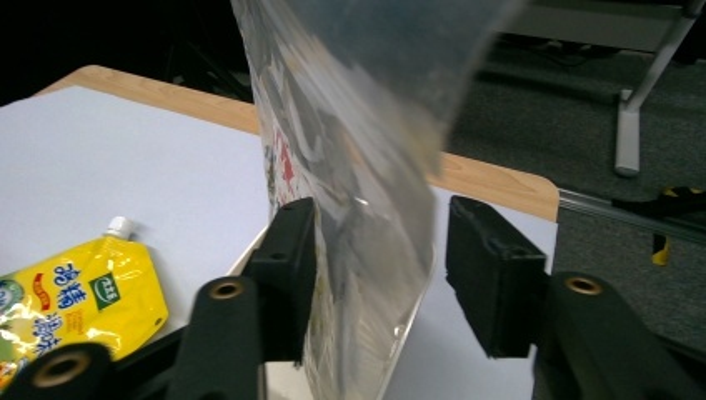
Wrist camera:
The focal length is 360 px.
Of point (x=673, y=167) and point (x=94, y=325), which sits deeper in the scene?
point (x=673, y=167)
Please tell me the depth of point (x=493, y=105) as seen from the camera. Measure in centimeters.
155.5 centimetres
Kindly provide the distance between point (x=571, y=255) and point (x=94, y=325). Measure in centimeters.
116.4 centimetres
